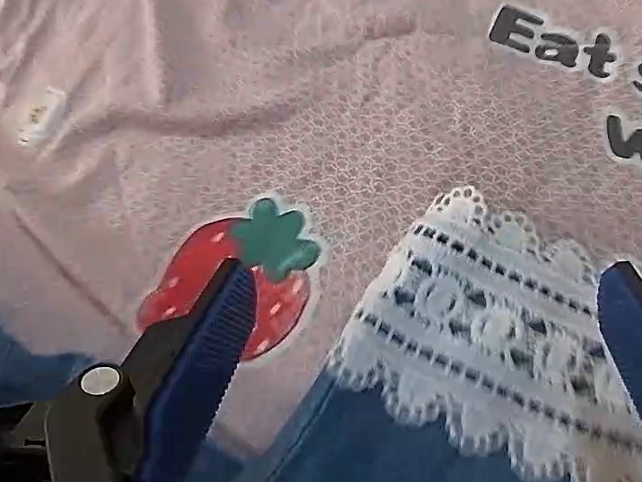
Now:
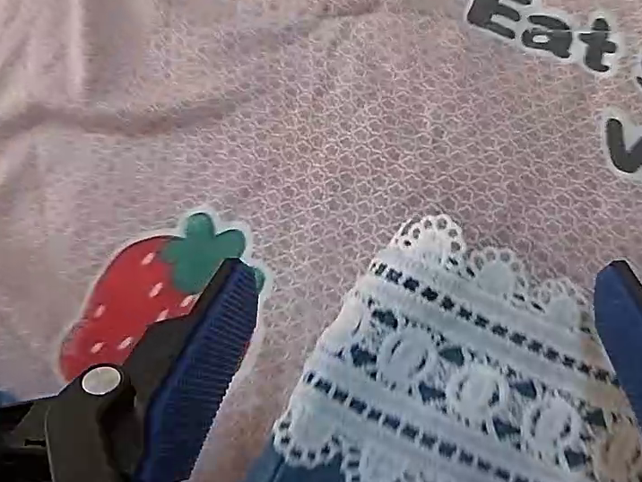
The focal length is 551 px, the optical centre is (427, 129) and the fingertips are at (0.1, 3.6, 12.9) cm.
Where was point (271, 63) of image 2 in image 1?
[325, 76]
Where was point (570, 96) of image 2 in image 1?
[576, 98]
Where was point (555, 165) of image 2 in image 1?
[563, 153]
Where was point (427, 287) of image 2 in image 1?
[455, 241]
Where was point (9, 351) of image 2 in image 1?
[88, 317]
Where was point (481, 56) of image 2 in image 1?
[500, 67]
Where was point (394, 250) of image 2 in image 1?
[430, 215]
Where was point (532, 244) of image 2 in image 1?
[544, 216]
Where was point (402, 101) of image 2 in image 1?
[435, 104]
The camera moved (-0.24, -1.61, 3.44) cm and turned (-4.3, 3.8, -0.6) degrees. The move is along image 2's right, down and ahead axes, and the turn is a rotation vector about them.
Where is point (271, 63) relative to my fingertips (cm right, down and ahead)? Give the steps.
In image 1: (325, 76)
Lens distortion: too large to triangulate
Depth by eye ≈ 18.0 cm
Right of the camera ≈ -5.3 cm
Down from the camera ≈ -2.2 cm
From the fingertips = (right, down, depth) - fingertips = (-5.3, -2.2, 18.0) - (0.1, 3.6, 12.9) = (-5.4, -5.8, 5.1) cm
Would closing now pinch that exact spot? no
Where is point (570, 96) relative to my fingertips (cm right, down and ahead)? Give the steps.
In image 1: (576, 98)
Lens distortion: small
Without the rotation = (576, 98) rotated by (4.3, -3.8, 0.6) degrees = (539, 58)
Parallax in y = 58 - 96 = -38 px
Pixels from centre = 58 - 129 = -71 px
Depth = (focal length · move down - pixels from centre · move ahead) / parallax = (551 · (-1.61) - (-71) · 3.44) / (-38) = (-887.11 - (-244.24)) / (-38) = -642.87 / (-38) = 16.9 cm
Right of the camera = (x - centre x) · depth / focal length = (570 - 427) · 16.9 / 551 = 4.4 cm
Down from the camera = (y - centre y) · depth / focal length = (96 - 129) · 16.9 / 551 = -1.0 cm
From the fingertips = (right, down, depth) - fingertips = (4.4, -1.0, 16.9) - (0.1, 3.6, 12.9) = (4.3, -4.6, 4.0) cm
Would closing now pinch that exact spot? no
